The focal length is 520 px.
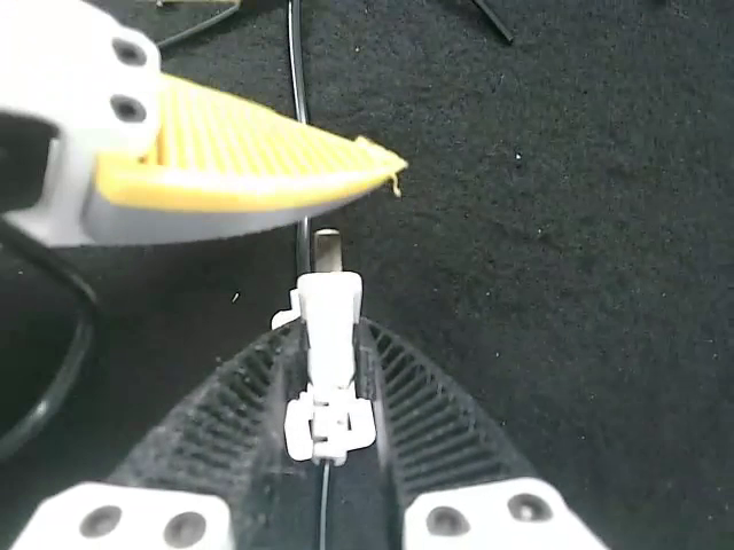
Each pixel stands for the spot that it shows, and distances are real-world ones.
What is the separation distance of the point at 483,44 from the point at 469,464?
0.18 metres

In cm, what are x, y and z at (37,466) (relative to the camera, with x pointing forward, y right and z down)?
(17.4, -10.8, 6.7)

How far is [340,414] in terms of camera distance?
0.13 metres

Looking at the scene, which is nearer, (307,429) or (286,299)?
(307,429)

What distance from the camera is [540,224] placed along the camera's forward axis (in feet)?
0.68

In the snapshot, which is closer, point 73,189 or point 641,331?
point 73,189

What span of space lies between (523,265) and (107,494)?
6.59 inches

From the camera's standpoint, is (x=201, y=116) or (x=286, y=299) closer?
(x=201, y=116)

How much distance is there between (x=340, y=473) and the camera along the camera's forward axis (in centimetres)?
18.6

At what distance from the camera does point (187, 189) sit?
3.12 inches

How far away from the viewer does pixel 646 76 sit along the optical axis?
0.22 meters

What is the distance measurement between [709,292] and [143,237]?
0.22m

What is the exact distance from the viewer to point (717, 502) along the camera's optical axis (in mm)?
203

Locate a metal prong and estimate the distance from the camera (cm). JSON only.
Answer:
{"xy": [326, 251], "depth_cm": 12.6}

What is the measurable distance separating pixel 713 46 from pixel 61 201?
0.27 metres

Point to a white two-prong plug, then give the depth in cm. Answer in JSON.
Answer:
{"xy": [326, 355], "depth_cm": 12.3}

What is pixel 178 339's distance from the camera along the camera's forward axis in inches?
7.30

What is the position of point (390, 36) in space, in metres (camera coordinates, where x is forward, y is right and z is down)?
(0.211, 0.012, -0.093)

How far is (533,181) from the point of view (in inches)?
8.26
